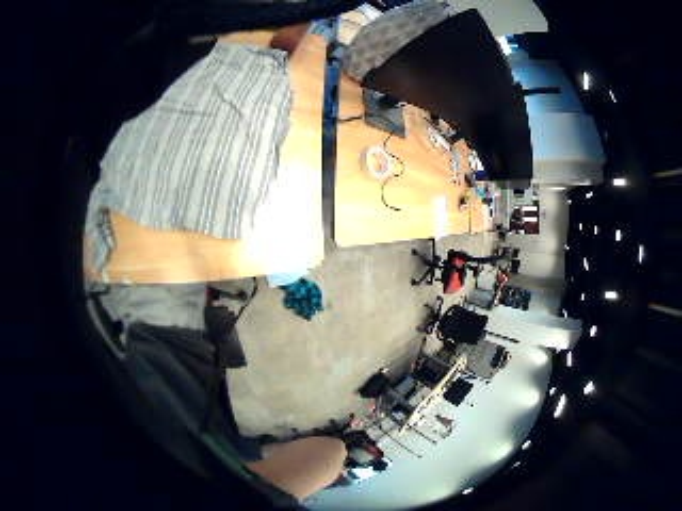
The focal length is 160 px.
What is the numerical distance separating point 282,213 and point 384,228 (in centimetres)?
35.9

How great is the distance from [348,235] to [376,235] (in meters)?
0.111

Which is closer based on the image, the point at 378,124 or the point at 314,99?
the point at 314,99

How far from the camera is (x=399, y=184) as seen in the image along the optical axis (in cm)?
60.8

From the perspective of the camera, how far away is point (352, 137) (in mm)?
493

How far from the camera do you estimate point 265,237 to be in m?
0.340

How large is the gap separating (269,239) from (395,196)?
463mm

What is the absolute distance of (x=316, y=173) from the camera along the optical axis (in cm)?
39.2

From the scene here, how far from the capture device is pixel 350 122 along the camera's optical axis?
483mm

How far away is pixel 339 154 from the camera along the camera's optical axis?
471 mm

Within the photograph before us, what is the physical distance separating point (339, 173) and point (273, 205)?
226 millimetres

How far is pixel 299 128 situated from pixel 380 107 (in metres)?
0.364

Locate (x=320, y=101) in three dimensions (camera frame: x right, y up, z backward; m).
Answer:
(-0.067, 0.374, -0.383)

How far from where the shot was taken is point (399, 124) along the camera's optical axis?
0.573m

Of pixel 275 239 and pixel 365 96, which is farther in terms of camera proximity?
pixel 365 96

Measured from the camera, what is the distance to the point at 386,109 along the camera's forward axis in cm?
53.5

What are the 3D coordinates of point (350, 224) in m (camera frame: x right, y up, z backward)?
(0.019, 0.025, -0.505)

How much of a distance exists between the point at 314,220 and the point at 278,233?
0.092 metres

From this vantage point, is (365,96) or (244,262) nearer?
(244,262)

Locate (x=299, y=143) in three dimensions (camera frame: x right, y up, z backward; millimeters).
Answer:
(-110, 220, -366)

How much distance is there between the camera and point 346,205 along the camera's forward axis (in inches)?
19.45
